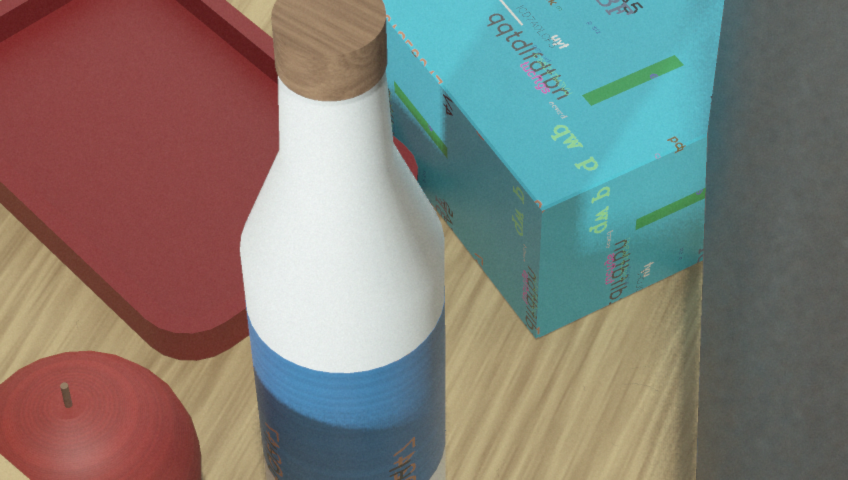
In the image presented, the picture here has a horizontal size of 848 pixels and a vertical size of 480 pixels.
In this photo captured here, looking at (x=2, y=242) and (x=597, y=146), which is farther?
(x=2, y=242)

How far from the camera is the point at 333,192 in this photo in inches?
23.85

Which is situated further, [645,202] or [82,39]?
[82,39]

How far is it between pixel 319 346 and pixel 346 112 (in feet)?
0.275

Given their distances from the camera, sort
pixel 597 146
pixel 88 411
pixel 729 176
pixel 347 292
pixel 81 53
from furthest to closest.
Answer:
1. pixel 81 53
2. pixel 597 146
3. pixel 88 411
4. pixel 347 292
5. pixel 729 176

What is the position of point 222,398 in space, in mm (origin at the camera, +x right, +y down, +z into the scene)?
(-71, 56, 782)

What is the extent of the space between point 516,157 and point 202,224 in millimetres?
138

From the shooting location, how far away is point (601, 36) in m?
0.794

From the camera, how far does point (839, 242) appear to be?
0.300 metres

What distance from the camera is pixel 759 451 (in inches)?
15.95

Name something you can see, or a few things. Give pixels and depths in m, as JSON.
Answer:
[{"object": "bottle", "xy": [343, 266], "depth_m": 0.618}]

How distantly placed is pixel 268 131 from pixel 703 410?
0.308m

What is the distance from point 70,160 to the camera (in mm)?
852

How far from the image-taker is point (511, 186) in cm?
75.8

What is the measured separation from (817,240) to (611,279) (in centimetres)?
46.6

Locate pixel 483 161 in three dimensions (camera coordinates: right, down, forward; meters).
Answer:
(0.021, -0.027, 0.772)

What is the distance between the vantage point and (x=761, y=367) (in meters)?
0.415

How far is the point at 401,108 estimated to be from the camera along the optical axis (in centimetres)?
82.6
